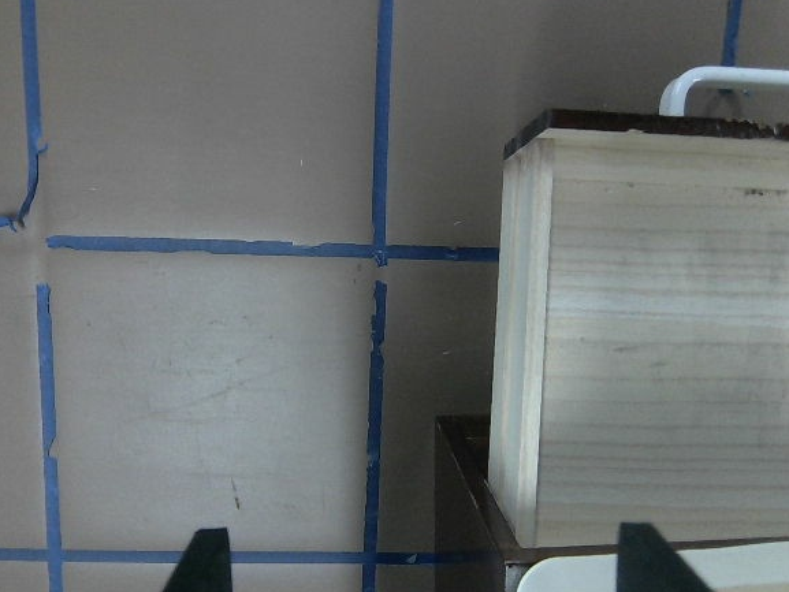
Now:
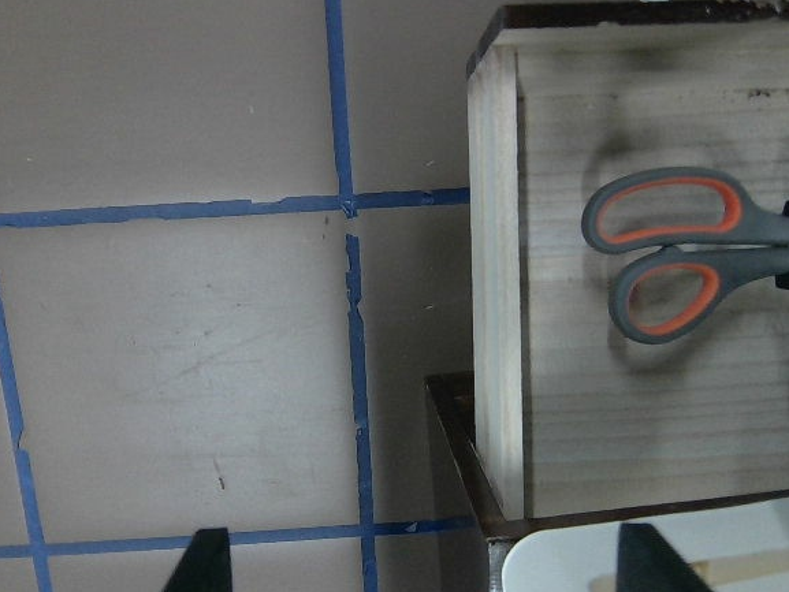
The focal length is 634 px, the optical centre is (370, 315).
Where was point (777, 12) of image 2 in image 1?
[774, 134]
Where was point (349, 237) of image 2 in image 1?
[378, 283]
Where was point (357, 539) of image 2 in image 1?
[359, 566]
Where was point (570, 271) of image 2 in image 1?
[583, 332]
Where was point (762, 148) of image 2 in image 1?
[754, 239]
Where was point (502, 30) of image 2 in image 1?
[548, 128]
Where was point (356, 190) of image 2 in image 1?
[388, 241]
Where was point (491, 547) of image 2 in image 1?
[508, 569]
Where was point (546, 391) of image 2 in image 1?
[555, 437]
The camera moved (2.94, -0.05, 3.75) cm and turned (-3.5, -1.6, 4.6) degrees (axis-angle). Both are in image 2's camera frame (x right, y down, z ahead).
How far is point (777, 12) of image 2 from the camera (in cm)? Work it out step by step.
Match in image 1: (774, 134)
Lens distortion: small
Corrected for the turn = (774, 134) rotated by (3.5, 1.6, -4.6) degrees = (790, 53)
Shift in y = 53 − 12 = 41 px
Pixels from centre = 53 − 315 = -262 px
Depth = (focal length × move down − pixels from centre × move ahead) / shift = (634 × (-0.05) − (-262) × 3.75) / 41 = (-31.7 − (-982.5)) / 41 = 950.8 / 41 = 23.2 cm
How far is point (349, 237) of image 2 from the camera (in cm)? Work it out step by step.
Match in image 1: (378, 283)
Lens distortion: small
Corrected for the turn = (378, 283) rotated by (3.5, 1.6, -4.6) degrees = (392, 243)
Shift in x = 392 − 349 = 43 px
Pixels from centre = 392 − 370 = 22 px
Depth = (focal length × move right − pixels from centre × move ahead) / shift = (634 × 2.94 − 22 × 3.75) / 43 = (1863.96 − 82.5) / 43 = 1781.46 / 43 = 41.4 cm
